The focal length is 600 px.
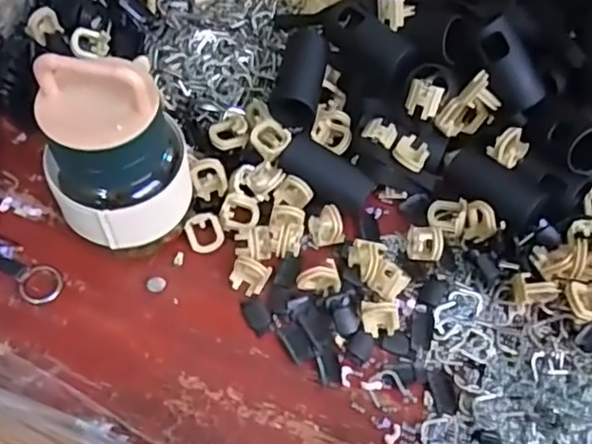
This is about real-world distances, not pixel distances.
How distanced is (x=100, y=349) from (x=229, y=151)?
0.492 ft

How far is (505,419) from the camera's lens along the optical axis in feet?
1.083

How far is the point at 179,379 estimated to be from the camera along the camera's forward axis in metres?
0.340

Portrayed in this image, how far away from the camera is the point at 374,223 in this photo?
1.290 feet

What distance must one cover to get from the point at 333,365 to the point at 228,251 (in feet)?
0.318

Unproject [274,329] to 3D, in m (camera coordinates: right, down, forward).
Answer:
(-0.013, 0.064, 0.355)

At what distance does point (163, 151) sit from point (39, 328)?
0.419ft

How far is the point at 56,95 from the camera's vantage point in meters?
0.299

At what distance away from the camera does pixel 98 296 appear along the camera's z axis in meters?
0.361

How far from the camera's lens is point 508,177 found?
1.295 ft

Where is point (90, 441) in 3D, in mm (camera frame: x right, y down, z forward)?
(-107, 114, 311)

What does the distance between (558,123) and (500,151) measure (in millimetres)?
39

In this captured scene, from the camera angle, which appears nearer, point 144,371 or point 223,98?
point 144,371

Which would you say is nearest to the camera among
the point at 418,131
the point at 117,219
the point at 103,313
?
the point at 117,219

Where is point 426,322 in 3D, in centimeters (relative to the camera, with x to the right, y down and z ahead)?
(7.9, 6.0, 35.9)

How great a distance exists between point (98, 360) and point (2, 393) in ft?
0.167

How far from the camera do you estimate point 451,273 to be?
37.4 cm

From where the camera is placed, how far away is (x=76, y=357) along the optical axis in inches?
13.47

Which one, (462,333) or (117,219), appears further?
(462,333)

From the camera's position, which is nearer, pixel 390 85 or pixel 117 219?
pixel 117 219

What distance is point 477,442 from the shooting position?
328 mm

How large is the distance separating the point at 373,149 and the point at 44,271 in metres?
0.220

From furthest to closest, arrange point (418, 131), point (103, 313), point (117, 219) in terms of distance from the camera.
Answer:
point (418, 131), point (103, 313), point (117, 219)
